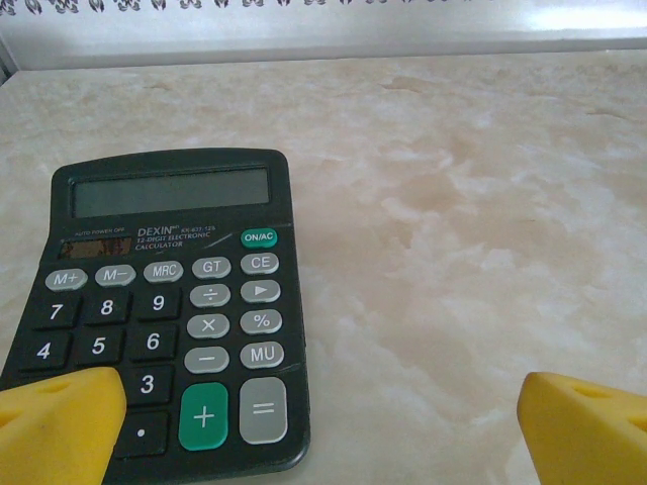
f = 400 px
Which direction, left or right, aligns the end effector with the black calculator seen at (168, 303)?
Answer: left
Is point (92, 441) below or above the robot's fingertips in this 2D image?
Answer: below
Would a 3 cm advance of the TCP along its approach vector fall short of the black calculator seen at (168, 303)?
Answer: yep
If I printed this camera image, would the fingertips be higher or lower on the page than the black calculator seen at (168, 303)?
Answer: lower
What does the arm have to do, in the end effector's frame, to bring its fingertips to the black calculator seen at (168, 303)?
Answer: left 6.4 cm, then down 2.3 cm, then forward 7.0 cm
